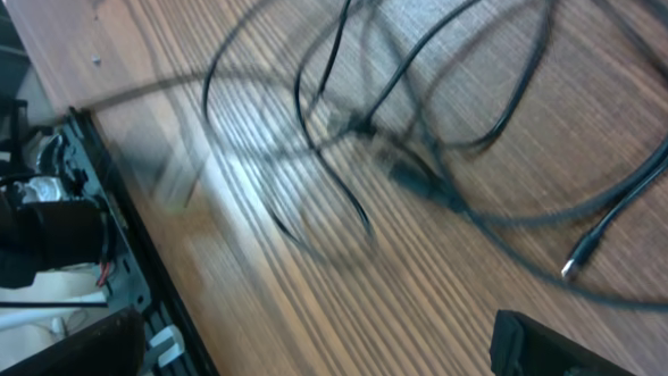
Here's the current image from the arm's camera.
Q: Taking point [117, 340] as the reference, how far behind it is point [523, 24] in depth?
A. 11.9 centimetres
B. 23.1 centimetres
C. 6.1 centimetres
D. 3.1 centimetres
A: A.
Q: Give me the range from the camera to point [293, 297].
A. 15.2 centimetres
B. 8.4 centimetres
C. 27.6 centimetres
D. 50.0 centimetres
A: C.
Q: Which object, point [409, 133] or point [55, 59], has more distance to the camera?
A. point [409, 133]
B. point [55, 59]
A: B.
